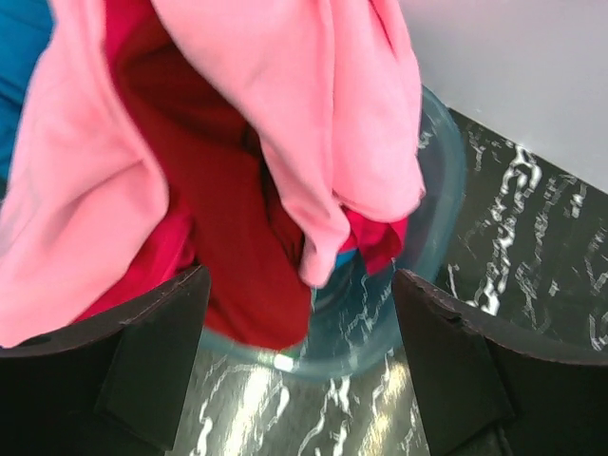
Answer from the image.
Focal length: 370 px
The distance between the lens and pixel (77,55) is 0.159 metres.
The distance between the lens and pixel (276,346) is 0.258 metres.
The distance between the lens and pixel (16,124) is 0.241 metres.
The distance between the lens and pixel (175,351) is 0.112 metres.
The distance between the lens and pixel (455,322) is 0.091 metres.
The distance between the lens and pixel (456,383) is 0.089 metres.
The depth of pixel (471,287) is 0.390 metres.
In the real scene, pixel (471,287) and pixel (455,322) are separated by 0.333 metres, point to point.
